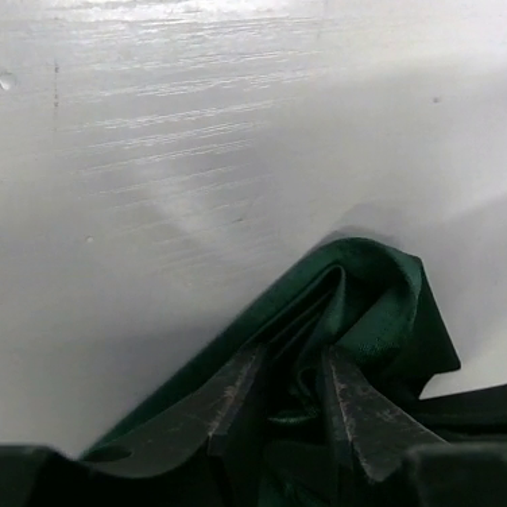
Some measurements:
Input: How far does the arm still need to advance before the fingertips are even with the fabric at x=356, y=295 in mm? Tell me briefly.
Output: Around 16 millimeters forward.
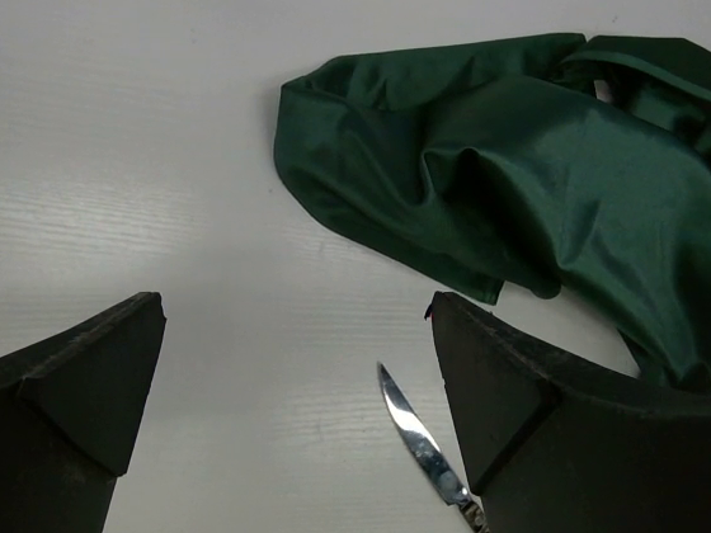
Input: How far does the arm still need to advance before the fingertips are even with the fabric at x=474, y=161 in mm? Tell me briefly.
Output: Around 121 millimeters forward.
